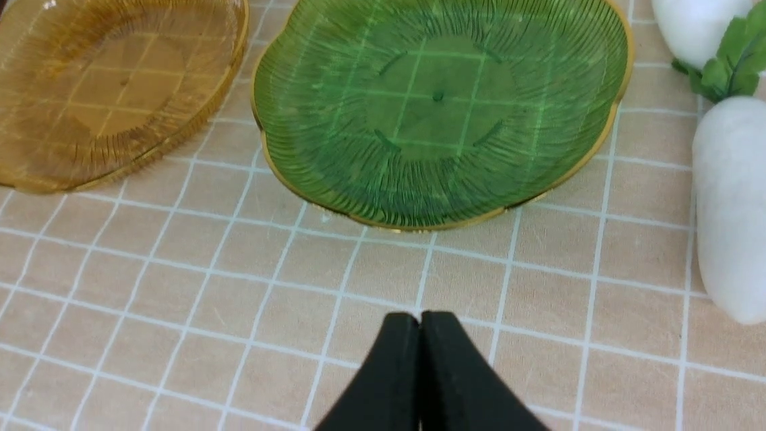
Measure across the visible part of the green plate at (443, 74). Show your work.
True size ≈ 24.1 cm
Opposite edges: (253, 88), (624, 88)
Apparent size = 624 − 253 = 371 px
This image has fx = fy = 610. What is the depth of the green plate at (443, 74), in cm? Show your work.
Distance = focal length × true size / apparent size = 610 × 24.1 / 371 = 39.6 cm
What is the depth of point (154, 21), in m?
0.546
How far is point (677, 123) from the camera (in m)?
0.381
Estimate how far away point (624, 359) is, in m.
0.323
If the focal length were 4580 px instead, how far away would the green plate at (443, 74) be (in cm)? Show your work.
Distance = focal length × true size / apparent size = 4580 × 24.1 / 371 = 297.5 cm
